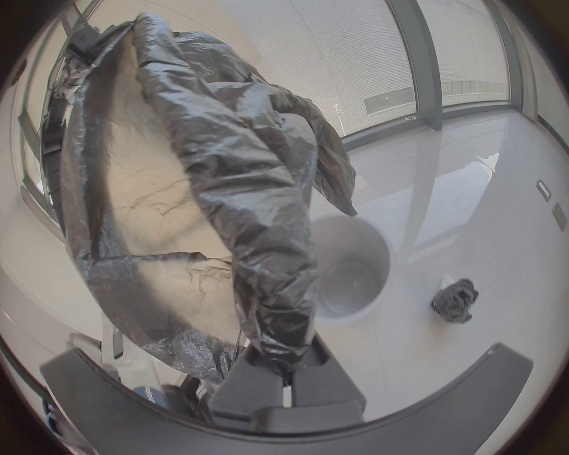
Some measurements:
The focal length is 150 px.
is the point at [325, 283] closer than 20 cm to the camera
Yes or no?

No

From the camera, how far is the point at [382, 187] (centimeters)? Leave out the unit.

58.2

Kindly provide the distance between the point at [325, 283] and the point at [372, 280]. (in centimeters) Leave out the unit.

14.8

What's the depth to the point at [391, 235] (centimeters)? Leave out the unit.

45.9

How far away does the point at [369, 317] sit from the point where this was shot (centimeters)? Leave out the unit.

36.5

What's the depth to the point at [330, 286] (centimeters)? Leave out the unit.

46.2

